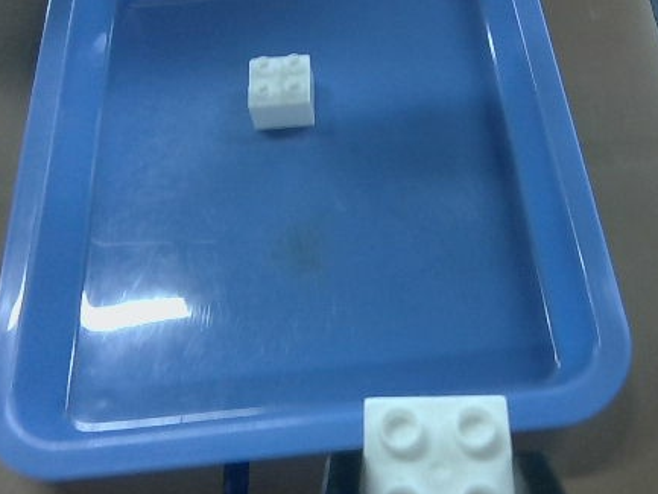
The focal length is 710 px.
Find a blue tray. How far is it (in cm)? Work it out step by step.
Pixel: (216, 280)
Edge pixels: (15, 200), (574, 141)
Span in the image = sqrt((574 - 15)^2 + (200 - 141)^2) = 562 px
True span ≈ 26.1 cm
Depth = focal length * true span / span in the image = 710 * 26.1 / 562 = 33.0 cm
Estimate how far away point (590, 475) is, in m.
0.288
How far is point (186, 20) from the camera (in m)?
0.420
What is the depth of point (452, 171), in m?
0.361
